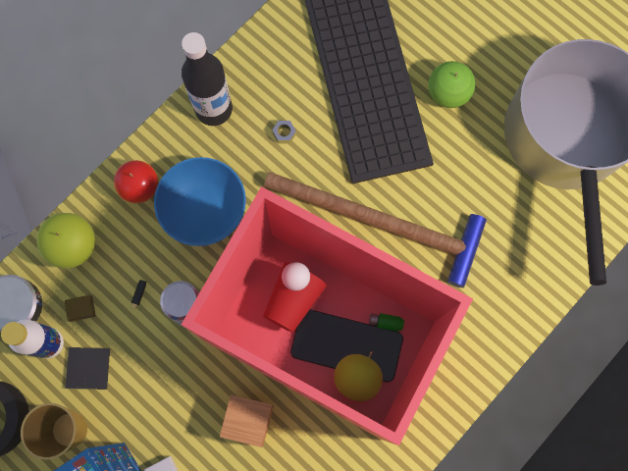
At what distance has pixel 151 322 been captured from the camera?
1.216m

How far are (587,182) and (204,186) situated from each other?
0.564 metres

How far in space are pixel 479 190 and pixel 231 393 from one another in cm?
48.8

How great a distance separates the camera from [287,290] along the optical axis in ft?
3.803

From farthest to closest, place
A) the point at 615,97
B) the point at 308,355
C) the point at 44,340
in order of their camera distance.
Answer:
1. the point at 615,97
2. the point at 308,355
3. the point at 44,340

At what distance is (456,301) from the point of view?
1013mm

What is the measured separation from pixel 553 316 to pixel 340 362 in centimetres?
33.6

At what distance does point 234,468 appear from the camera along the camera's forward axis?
1172 millimetres

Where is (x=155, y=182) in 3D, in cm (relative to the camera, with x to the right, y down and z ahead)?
(-23.8, -8.0, 122.2)

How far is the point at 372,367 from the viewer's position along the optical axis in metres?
1.135

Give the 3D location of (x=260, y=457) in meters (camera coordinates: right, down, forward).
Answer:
(-0.077, 0.321, 1.175)

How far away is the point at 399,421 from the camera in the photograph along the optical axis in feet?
3.220

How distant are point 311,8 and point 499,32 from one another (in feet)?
1.010

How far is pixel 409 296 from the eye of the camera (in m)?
1.137

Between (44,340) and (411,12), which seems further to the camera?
(411,12)

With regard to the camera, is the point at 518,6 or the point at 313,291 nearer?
the point at 313,291

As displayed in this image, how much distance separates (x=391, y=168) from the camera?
49.44 inches
